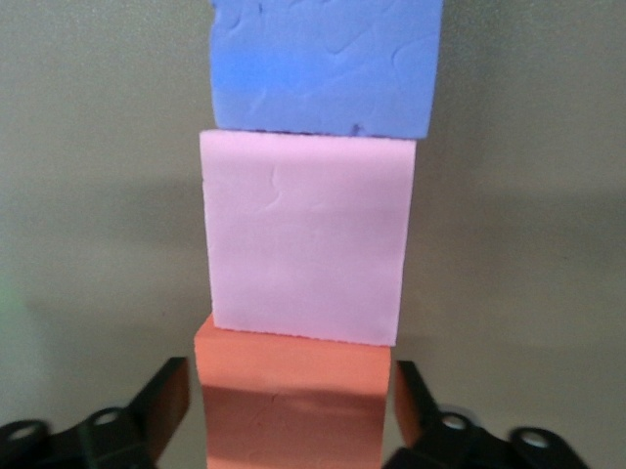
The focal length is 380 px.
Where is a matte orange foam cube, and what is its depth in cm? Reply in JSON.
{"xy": [291, 405], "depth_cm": 13.0}
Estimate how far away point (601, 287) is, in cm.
15.7
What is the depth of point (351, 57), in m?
0.100
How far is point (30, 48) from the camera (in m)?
0.158
